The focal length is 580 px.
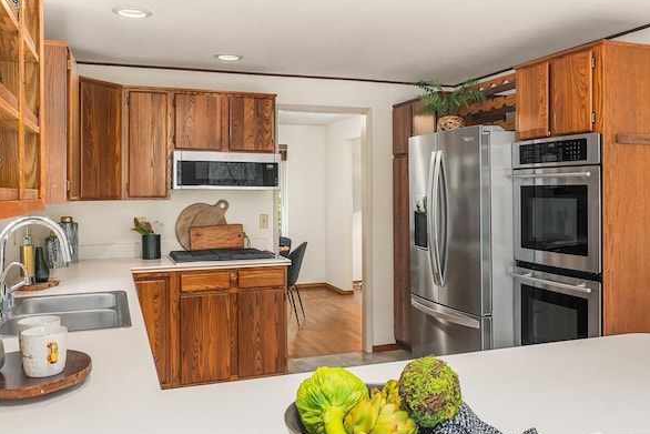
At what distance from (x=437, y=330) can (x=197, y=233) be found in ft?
6.35

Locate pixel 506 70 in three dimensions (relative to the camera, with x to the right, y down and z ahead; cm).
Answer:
(138, -111, 442)

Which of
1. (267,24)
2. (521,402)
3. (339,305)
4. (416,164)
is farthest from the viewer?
(339,305)

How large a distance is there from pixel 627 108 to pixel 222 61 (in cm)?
272

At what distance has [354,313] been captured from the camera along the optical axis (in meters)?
6.69

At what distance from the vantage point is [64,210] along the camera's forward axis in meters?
4.24

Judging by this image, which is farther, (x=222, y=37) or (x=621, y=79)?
(x=222, y=37)

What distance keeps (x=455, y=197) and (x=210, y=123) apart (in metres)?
1.87

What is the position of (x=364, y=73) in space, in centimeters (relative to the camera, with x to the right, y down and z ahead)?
(32, -115, 469)

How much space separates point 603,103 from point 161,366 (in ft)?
10.1

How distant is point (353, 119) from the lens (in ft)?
24.7

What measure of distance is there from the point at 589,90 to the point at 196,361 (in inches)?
115

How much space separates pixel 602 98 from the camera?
9.21ft

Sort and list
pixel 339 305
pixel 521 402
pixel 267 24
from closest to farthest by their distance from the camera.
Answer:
pixel 521 402 < pixel 267 24 < pixel 339 305

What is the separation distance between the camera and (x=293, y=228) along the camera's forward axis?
27.4 ft

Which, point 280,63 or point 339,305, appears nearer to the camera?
point 280,63

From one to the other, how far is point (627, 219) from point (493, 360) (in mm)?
1653

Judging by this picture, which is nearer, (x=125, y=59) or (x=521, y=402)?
(x=521, y=402)

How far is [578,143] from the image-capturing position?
9.53 ft

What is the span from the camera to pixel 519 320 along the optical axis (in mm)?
3392

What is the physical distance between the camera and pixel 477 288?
345cm

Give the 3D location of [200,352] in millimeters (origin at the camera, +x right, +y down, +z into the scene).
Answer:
(-849, 922, 3979)

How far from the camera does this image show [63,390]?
144 centimetres
